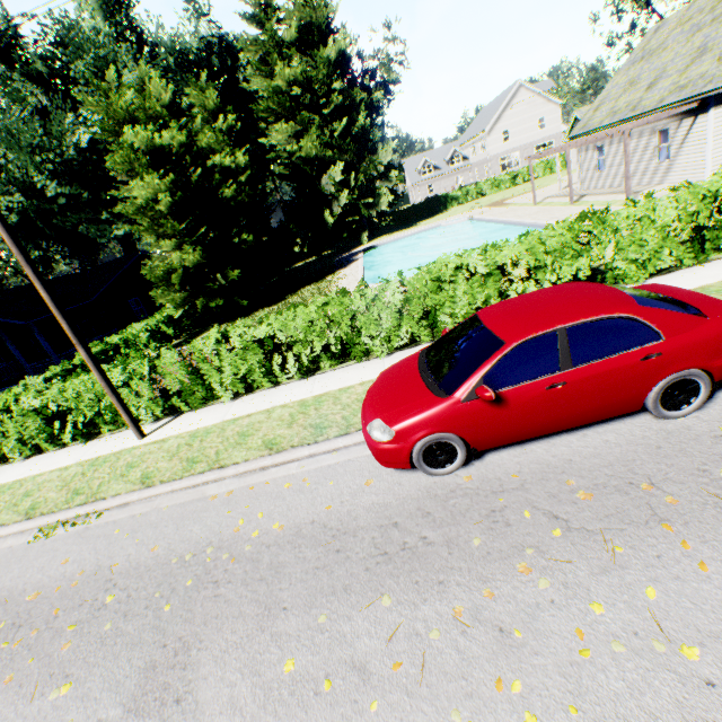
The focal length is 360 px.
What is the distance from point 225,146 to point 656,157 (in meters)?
29.2

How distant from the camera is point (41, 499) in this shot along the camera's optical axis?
7750 mm

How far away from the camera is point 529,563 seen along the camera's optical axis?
351 cm

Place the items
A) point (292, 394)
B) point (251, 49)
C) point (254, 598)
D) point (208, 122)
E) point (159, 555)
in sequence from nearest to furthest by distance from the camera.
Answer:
1. point (254, 598)
2. point (159, 555)
3. point (292, 394)
4. point (208, 122)
5. point (251, 49)

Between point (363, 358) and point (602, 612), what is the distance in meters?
6.96

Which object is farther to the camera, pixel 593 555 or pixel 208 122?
pixel 208 122

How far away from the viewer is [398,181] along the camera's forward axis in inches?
1529

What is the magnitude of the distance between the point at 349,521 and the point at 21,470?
33.3ft

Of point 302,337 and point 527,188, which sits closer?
point 302,337

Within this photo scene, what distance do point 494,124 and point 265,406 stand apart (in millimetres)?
58346

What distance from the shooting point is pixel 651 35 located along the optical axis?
21.5m

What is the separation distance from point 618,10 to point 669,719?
220ft

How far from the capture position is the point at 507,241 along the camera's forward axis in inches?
349

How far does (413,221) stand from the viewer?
4575 centimetres

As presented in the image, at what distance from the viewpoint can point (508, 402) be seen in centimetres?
443

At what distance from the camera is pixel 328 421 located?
6965 mm

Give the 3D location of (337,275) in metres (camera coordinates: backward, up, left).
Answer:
(-24.16, 5.70, 1.55)

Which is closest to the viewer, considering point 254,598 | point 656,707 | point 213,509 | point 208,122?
point 656,707

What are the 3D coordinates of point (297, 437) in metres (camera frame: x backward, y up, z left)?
(-6.80, -1.43, 1.20)

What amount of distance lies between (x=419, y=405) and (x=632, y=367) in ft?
8.31

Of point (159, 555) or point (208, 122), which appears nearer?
point (159, 555)

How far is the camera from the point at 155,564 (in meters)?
5.08

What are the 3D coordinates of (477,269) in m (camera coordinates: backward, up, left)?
(-8.19, 2.09, -2.65)
